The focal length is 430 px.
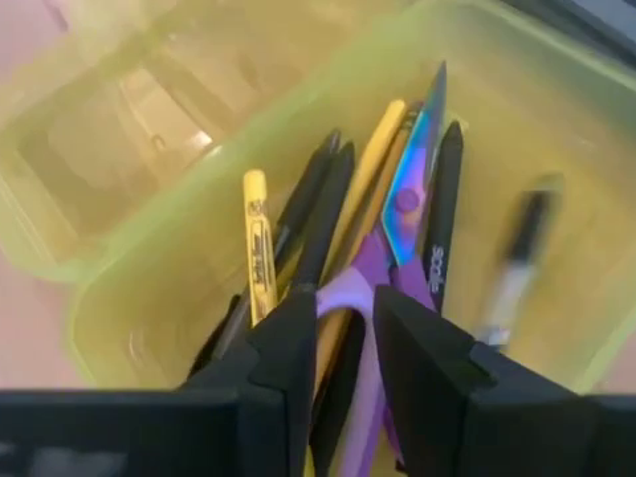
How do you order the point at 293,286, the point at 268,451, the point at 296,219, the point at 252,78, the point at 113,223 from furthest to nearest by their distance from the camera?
the point at 252,78 > the point at 113,223 > the point at 296,219 > the point at 293,286 > the point at 268,451

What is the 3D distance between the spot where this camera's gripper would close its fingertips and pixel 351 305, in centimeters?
2.8

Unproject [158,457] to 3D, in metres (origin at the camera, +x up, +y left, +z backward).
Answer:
(-0.018, 0.013, -0.033)

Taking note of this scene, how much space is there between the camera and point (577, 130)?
7.55 inches

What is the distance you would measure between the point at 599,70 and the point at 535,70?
0.093ft

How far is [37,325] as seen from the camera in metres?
0.177

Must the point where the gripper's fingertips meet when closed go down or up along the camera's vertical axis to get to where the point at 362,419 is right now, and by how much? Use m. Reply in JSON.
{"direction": "down", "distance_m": 0.035}

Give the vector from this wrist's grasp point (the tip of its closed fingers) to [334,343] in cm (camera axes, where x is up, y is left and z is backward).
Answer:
(-1.5, 0.3, -2.7)

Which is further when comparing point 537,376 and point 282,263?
point 282,263

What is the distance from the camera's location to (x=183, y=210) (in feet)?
0.637

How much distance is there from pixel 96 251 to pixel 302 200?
98 mm

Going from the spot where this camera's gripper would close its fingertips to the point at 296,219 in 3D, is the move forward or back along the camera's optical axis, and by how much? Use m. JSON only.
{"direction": "forward", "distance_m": 0.062}

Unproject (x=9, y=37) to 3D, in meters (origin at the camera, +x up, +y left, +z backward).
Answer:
(0.121, 0.186, -0.248)

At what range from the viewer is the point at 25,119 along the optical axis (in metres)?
0.223

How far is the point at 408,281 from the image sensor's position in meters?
0.145

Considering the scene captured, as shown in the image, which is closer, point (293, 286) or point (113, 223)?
point (293, 286)

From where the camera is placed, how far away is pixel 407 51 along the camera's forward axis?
0.223 m

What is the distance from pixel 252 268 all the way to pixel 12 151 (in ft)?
0.517

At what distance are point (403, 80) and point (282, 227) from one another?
0.345 ft

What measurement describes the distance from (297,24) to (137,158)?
115mm

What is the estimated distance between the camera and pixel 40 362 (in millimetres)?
171

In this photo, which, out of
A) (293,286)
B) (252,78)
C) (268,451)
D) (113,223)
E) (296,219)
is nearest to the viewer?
(268,451)

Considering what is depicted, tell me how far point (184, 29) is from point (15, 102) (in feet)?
0.335

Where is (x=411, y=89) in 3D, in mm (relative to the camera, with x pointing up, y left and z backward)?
(75, -47, -213)

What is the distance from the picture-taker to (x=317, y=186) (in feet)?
0.584

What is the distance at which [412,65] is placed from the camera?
0.219 meters

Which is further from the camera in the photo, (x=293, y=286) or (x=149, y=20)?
(x=149, y=20)
